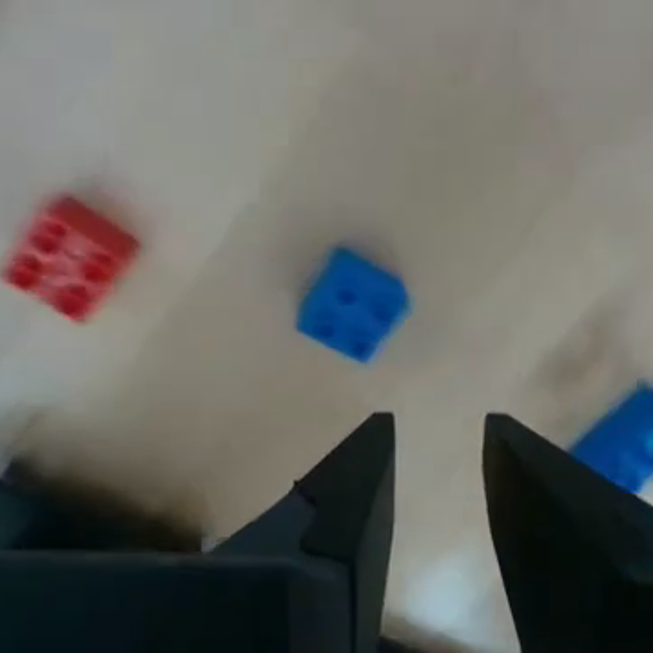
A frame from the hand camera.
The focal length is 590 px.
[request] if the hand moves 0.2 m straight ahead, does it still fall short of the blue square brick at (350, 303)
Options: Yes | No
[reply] No
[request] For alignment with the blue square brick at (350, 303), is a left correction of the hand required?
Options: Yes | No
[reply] Yes
